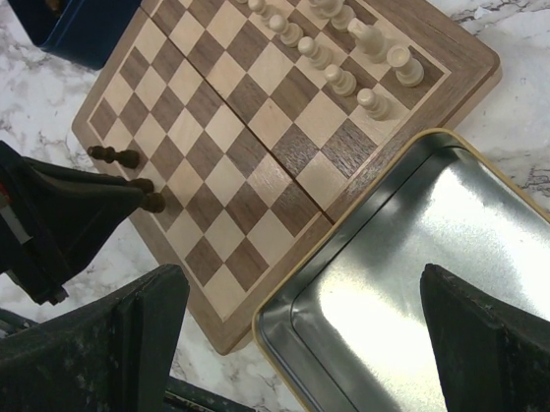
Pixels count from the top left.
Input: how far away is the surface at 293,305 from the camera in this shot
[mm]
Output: Close to 322 millimetres.
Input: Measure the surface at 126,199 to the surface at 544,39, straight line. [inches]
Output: 11.7 inches or so.
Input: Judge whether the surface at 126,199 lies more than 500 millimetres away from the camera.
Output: nope
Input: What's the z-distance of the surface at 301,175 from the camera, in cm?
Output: 30.5 centimetres or so.
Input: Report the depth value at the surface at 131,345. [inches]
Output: Its depth is about 4.3 inches.
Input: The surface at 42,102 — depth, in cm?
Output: That's 53.2 centimetres.
